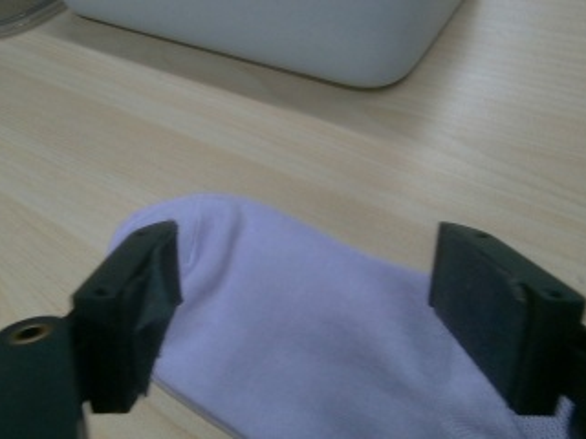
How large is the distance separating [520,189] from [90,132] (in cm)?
23.3

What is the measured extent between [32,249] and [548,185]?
0.244 m

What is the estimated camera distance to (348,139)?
0.700 ft

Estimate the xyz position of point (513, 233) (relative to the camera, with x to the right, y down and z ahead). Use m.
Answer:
(0.093, 0.006, 0.174)

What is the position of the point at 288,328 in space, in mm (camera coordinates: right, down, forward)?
(-2, 42, 154)

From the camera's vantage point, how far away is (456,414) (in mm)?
131

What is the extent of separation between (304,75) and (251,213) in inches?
4.36

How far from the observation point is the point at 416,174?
0.645 ft

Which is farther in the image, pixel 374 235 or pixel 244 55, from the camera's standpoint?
pixel 244 55

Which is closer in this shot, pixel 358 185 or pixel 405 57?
pixel 358 185

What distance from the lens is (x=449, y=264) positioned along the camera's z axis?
0.311 feet

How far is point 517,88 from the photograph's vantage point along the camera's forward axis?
229 mm

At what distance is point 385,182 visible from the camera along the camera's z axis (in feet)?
0.638

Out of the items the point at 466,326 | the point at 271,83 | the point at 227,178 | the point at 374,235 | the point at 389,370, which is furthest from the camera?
the point at 271,83

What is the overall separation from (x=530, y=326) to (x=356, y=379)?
82mm

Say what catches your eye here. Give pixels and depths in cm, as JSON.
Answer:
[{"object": "sock", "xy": [312, 321], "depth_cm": 15.4}]

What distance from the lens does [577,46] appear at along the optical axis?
0.821ft

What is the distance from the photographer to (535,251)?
0.168 m
